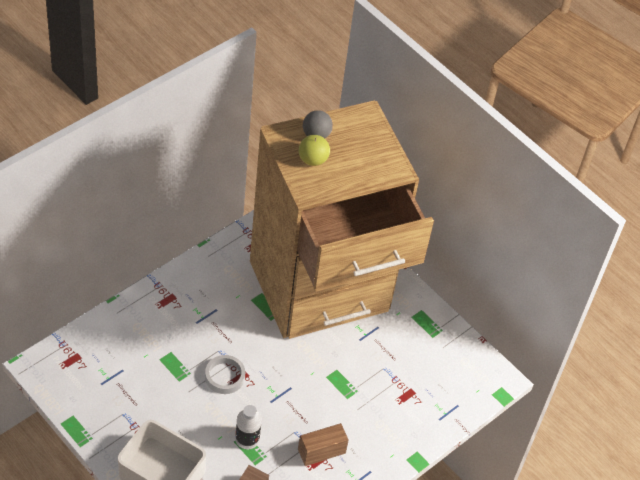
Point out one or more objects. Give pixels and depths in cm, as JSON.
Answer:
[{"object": "bottle", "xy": [248, 427], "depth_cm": 318.9}, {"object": "bin", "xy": [160, 455], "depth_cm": 322.9}]

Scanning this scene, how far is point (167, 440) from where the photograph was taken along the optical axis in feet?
10.570

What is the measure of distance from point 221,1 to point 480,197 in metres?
2.199

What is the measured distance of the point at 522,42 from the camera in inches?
182.28

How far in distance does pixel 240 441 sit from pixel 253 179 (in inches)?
65.91

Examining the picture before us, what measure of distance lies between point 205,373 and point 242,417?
20.3 cm

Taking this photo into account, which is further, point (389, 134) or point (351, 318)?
point (351, 318)

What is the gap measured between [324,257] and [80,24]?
6.253 ft

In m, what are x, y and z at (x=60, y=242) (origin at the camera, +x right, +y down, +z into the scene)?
(-0.667, 0.006, 3.670)

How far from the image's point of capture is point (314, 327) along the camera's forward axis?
3443mm

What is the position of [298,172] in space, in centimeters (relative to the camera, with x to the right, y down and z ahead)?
(-4.7, -14.7, 311.5)

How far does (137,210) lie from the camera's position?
382.2 cm

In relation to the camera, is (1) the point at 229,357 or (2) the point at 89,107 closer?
(1) the point at 229,357

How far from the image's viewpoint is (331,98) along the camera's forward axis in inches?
198.22

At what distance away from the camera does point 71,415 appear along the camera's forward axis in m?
3.275

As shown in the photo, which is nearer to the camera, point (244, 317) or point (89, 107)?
point (244, 317)

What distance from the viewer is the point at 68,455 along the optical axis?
4.102m

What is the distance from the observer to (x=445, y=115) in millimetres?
3309
